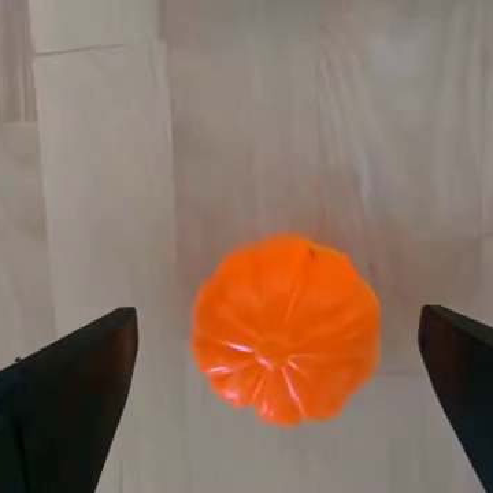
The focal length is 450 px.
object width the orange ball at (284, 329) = 4.8 centimeters
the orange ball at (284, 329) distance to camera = 10.8 centimeters
